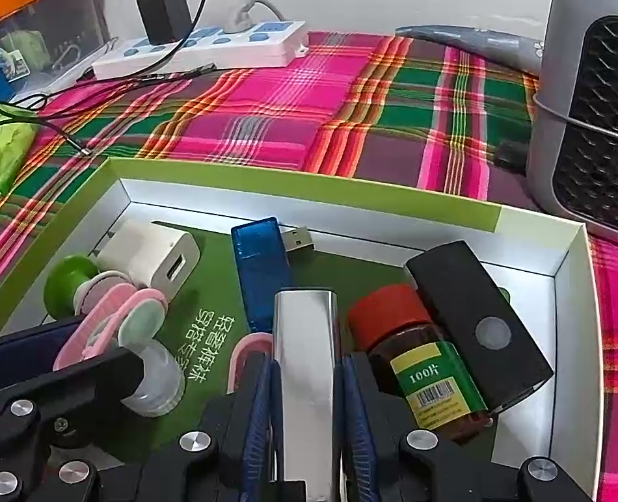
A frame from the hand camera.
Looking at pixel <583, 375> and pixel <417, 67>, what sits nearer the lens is pixel <583, 375>.
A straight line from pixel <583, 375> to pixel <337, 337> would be 0.09m long.
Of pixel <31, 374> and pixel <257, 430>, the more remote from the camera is pixel <31, 374>.
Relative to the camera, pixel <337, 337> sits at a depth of 0.13m.
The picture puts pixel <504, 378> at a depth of 0.11m.
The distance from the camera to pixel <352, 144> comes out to 0.23m.
